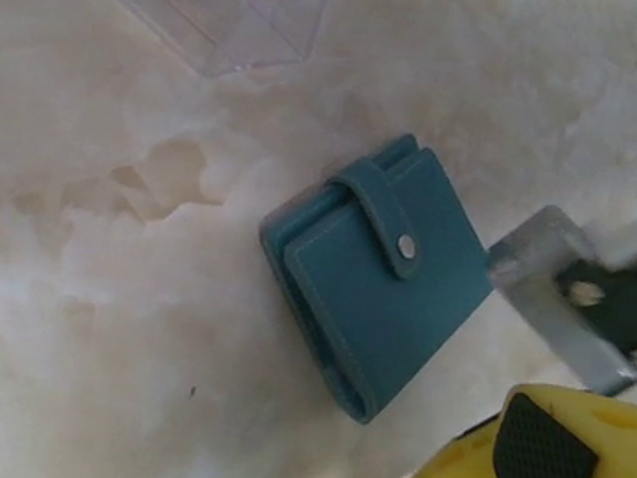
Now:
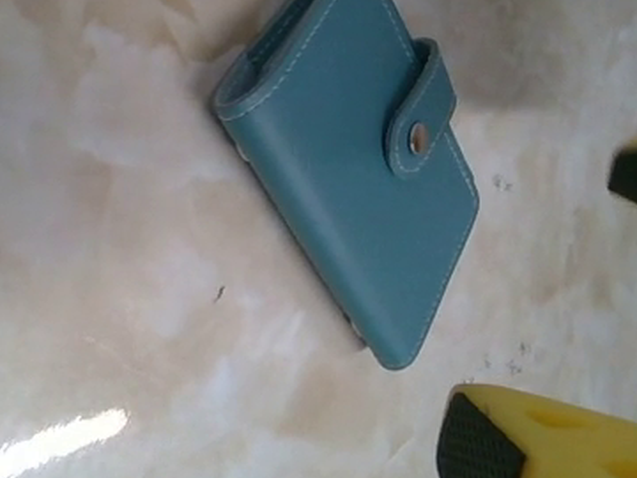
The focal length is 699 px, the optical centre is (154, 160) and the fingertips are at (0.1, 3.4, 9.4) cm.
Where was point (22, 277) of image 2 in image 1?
[32, 390]
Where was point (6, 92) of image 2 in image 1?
[11, 262]
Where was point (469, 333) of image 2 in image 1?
[442, 408]
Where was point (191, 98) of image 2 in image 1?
[151, 247]
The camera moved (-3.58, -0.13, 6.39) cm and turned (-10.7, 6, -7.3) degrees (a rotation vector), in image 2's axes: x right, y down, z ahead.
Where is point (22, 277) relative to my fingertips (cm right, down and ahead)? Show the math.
Same point in image 1: (32, 390)
Lens distortion: small
With the camera's turn undone = (32, 390) rotated by (10.7, -6, 7.3) degrees = (-58, 235)
Disparity in x = -58 - 22 = -80 px
Pixels from centre = -58 - 154 = -212 px
Depth = (focal length * move right - pixels from centre * move ahead) / disparity = (699 * (-3.58) - (-212) * 6.39) / (-80) = (-2502.42 - (-1354.68)) / (-80) = -1147.74 / (-80) = 14.3 cm
Right of the camera = (x - centre x) * depth / focal length = (22 - 154) * 14.3 / 699 = -2.7 cm
Down from the camera = (y - centre y) * depth / focal length = (277 - 160) * 14.3 / 699 = 2.4 cm
From the fingertips = (right, down, depth) - fingertips = (-2.7, 2.4, 14.3) - (0.1, 3.4, 9.4) = (-2.8, -1.0, 4.9) cm
Is that point where the fingertips would close? no
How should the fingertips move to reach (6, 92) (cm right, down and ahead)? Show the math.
Same point in image 1: (11, 262)
Lens distortion: small
With the camera's turn undone = (11, 262) rotated by (10.7, -6, 7.3) degrees = (-70, 108)
Disparity in x = -70 - 6 = -76 px
Pixels from centre = -70 - 154 = -224 px
Depth = (focal length * move right - pixels from centre * move ahead) / disparity = (699 * (-3.58) - (-224) * 6.39) / (-76) = (-2502.42 - (-1431.36)) / (-76) = -1071.06 / (-76) = 14.1 cm
Right of the camera = (x - centre x) * depth / focal length = (6 - 154) * 14.1 / 699 = -3.0 cm
Down from the camera = (y - centre y) * depth / focal length = (92 - 160) * 14.1 / 699 = -1.4 cm
From the fingertips = (right, down, depth) - fingertips = (-3.0, -1.4, 14.1) - (0.1, 3.4, 9.4) = (-3.1, -4.8, 4.7) cm
Is that point where the fingertips would close? no
